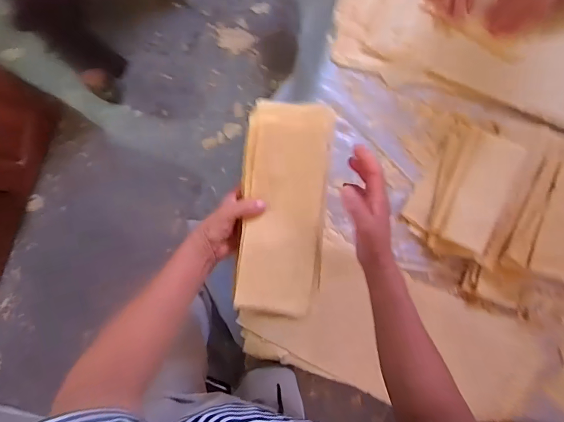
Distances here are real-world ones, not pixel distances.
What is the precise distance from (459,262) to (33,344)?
135.5 centimetres

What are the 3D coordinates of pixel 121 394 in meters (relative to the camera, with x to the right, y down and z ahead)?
(-0.170, 0.194, 0.394)

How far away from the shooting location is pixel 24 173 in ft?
3.643

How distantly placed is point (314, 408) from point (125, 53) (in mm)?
1338

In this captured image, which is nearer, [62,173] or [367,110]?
[367,110]

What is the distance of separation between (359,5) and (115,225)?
1047mm

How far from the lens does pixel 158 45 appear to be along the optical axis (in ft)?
4.217

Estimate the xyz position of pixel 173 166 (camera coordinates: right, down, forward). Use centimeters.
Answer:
(-38.2, -15.5, 130.6)

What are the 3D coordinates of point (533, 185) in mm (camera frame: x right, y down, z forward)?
(539, -56, 797)

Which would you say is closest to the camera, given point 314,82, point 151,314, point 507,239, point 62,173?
point 151,314

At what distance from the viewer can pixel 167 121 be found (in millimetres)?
1270

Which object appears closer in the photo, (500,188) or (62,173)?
(500,188)

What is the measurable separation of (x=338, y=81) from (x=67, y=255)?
107.7cm

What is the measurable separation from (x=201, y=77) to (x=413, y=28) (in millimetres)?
670

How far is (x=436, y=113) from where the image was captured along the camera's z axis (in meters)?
0.883

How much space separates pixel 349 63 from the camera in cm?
85.8

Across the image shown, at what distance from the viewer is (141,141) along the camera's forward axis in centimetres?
128.7

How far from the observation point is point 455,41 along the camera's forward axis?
871 mm

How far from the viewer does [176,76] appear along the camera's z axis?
4.006 feet

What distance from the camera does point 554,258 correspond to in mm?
808

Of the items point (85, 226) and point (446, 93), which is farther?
point (85, 226)

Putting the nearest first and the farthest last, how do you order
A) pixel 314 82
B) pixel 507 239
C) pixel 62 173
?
1. pixel 507 239
2. pixel 314 82
3. pixel 62 173

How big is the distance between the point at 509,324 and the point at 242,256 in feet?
2.368
